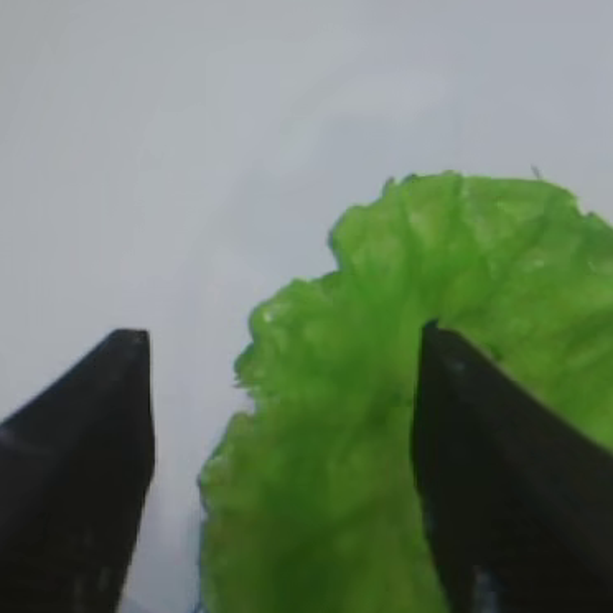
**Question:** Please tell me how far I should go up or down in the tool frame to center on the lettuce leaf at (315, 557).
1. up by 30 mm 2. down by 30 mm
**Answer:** 2

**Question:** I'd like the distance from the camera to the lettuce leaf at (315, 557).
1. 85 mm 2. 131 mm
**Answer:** 2

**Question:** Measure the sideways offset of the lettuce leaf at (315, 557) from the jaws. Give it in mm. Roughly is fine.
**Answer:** Right by 5 mm.

